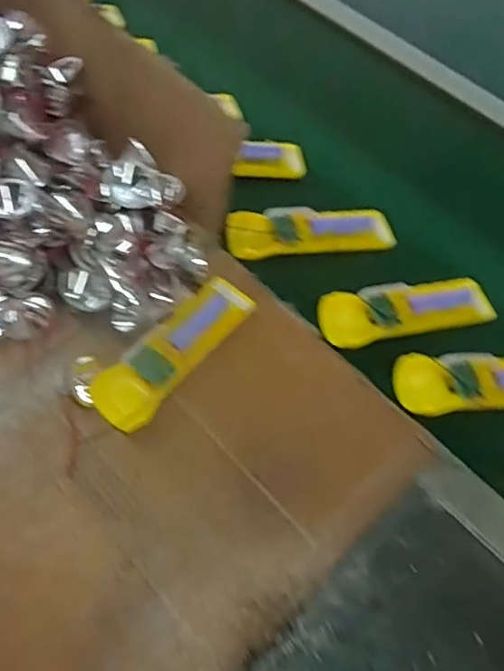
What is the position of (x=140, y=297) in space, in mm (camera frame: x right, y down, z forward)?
(-101, -30, 456)

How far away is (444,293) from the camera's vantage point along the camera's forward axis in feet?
1.742

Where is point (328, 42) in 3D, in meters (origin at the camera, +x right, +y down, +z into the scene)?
(0.085, -0.372, 0.735)

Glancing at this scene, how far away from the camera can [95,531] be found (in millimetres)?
376

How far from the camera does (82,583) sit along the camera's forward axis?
0.356 metres

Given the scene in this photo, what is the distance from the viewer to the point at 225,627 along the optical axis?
36.7cm

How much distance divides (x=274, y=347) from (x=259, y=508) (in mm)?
139

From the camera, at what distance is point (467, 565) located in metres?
0.423

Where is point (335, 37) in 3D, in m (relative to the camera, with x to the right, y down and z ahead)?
(0.094, -0.376, 0.733)

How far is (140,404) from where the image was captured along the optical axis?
408 millimetres

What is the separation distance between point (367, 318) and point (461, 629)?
0.810 ft

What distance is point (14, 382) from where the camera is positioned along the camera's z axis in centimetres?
40.7

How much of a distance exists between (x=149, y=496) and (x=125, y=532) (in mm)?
31

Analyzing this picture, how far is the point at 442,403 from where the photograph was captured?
0.482 metres

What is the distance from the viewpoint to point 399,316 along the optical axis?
1.667 feet
